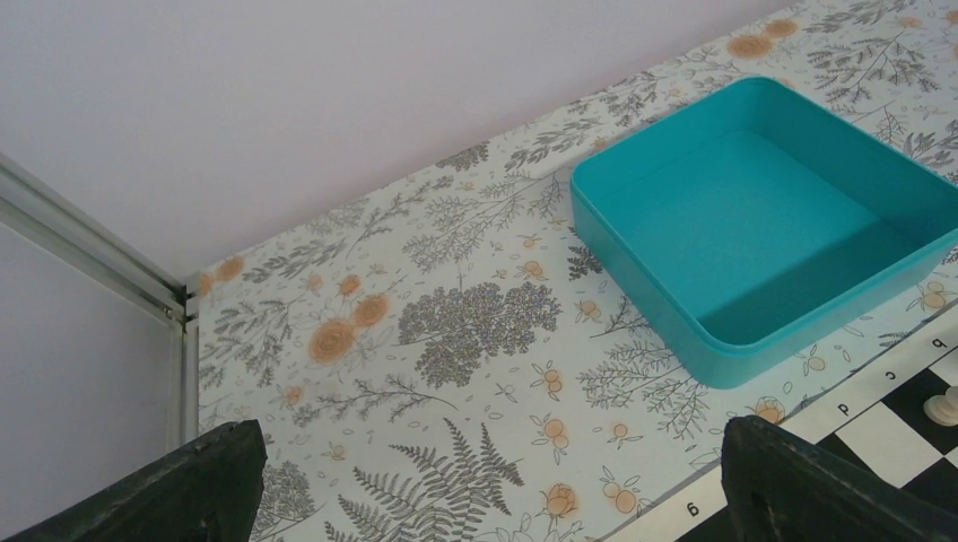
In the photo, the checkered board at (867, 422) is found to the right of the gripper.
The checkered board is at a depth of 28.3 centimeters.
I need to move sideways to line up with the tray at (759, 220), and the move is 20.9 centimeters right.
